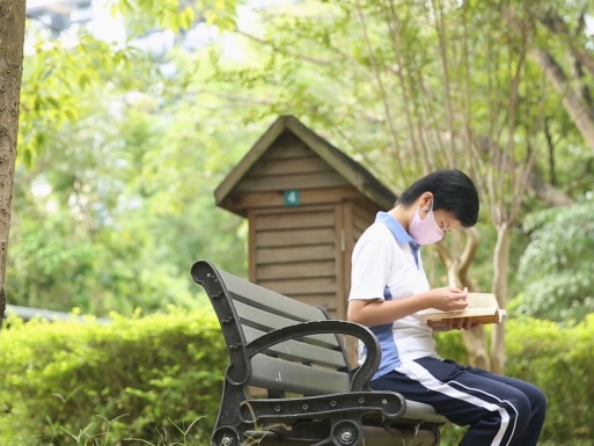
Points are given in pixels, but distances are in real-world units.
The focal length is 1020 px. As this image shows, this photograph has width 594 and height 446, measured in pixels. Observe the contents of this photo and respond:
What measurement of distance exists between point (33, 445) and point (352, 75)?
668cm

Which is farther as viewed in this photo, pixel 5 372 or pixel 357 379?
pixel 5 372

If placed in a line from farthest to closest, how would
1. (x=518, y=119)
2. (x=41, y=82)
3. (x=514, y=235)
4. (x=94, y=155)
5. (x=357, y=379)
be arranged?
(x=94, y=155)
(x=514, y=235)
(x=518, y=119)
(x=41, y=82)
(x=357, y=379)

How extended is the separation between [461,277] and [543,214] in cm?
656

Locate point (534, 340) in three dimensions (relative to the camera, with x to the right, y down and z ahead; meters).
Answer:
(2.07, 1.02, 8.88)

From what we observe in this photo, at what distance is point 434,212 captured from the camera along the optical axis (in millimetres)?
4355

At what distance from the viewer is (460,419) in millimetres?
4078

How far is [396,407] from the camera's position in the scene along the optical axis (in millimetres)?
3562

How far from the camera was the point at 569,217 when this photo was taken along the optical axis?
14035mm

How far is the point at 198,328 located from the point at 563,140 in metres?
11.8

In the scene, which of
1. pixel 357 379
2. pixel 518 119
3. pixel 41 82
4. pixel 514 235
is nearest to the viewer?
pixel 357 379

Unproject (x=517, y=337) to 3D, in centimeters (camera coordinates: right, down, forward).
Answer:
(192, 100, 891)

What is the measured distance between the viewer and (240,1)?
883 centimetres

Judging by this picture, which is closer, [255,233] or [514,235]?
[255,233]

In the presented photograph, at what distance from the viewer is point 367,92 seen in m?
14.9

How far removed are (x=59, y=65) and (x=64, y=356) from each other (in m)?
2.31

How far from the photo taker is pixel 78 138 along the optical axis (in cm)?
2407

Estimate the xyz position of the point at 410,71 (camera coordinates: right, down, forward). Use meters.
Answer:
(1.03, -1.38, 9.27)

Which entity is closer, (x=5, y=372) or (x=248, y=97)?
(x=5, y=372)

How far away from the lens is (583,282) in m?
14.1

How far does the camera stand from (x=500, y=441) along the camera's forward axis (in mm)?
3928

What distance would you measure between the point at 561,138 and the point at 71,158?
1174 cm

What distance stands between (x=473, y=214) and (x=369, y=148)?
279 inches
